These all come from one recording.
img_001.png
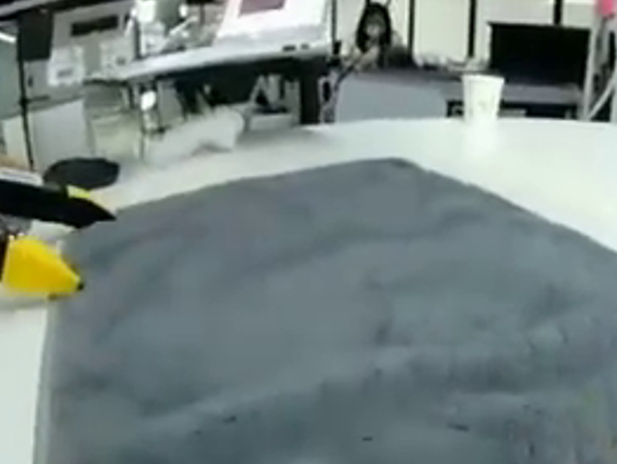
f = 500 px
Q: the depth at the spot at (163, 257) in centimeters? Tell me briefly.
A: Estimated at 30cm.
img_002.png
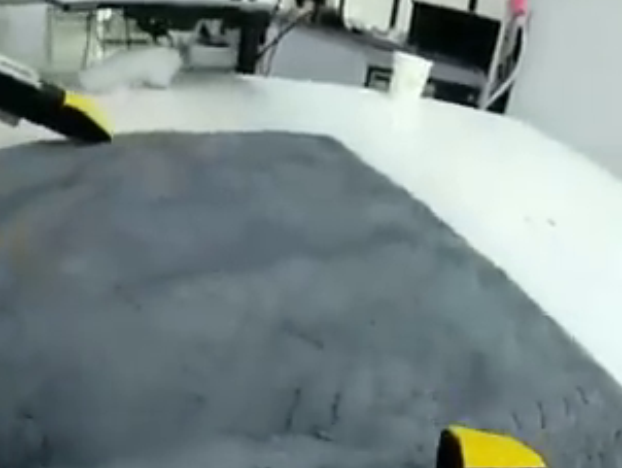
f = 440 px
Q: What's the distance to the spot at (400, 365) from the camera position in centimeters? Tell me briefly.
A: Maybe 18cm.
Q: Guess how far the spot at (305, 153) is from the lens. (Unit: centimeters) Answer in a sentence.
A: It's about 37cm away.
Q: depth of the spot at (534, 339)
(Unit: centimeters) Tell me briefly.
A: Approximately 22cm.
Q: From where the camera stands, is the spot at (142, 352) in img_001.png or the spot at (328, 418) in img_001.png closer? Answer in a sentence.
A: Pretty sure it's the spot at (328, 418) in img_001.png.
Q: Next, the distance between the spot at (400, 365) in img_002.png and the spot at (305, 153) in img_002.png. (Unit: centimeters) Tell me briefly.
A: Roughly 23cm.
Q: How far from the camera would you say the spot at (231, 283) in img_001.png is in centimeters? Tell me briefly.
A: 26cm, roughly.
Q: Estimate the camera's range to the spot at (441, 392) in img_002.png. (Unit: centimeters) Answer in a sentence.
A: I'd estimate 17cm.
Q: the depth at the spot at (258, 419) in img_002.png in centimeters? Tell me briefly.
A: About 14cm.
